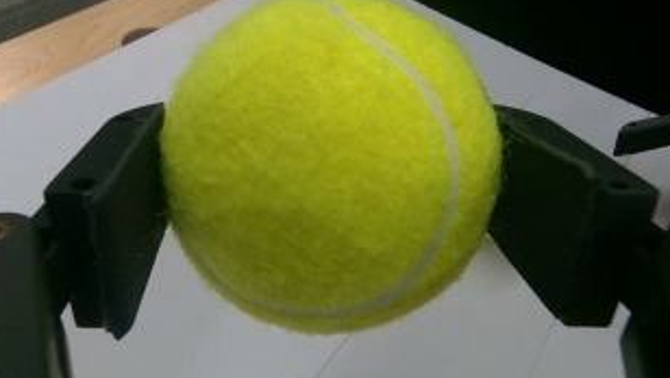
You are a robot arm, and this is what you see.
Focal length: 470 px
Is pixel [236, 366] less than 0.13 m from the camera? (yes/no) no
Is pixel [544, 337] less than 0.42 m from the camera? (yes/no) yes
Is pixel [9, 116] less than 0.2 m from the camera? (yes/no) no
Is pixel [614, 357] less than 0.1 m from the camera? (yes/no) no
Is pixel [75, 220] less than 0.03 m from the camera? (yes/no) no
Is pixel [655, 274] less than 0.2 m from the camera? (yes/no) yes
